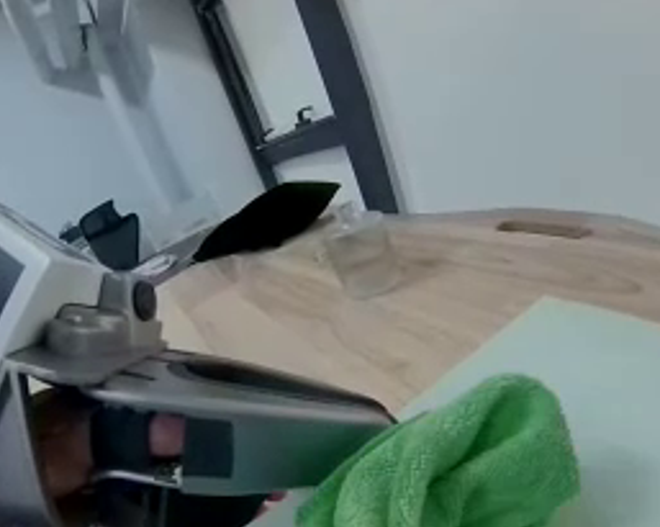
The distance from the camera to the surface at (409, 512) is 8.2 cm.
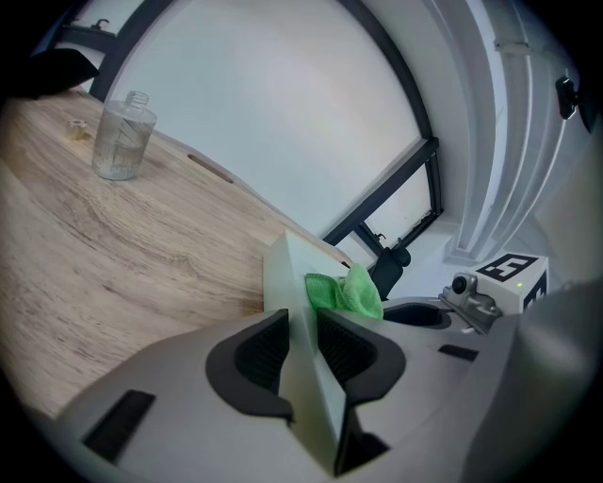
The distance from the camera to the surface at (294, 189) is 77.9 cm.
